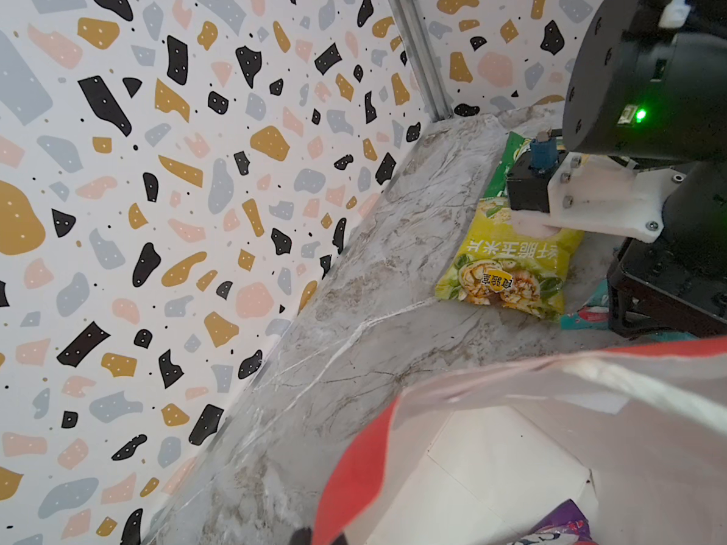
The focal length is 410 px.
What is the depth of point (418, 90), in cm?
74.4
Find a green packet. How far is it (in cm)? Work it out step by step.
Position in the image: (508, 267)
Opposite edges: (475, 214), (569, 260)
Span in the image = √((569 - 475)² + (260 - 214)²) = 105 px
Actual span ≈ 11.2 cm
Depth = focal length · actual span / span in the image = 410 · 11.2 / 105 = 43.7 cm
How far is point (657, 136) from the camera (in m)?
0.161
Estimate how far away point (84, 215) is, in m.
0.436
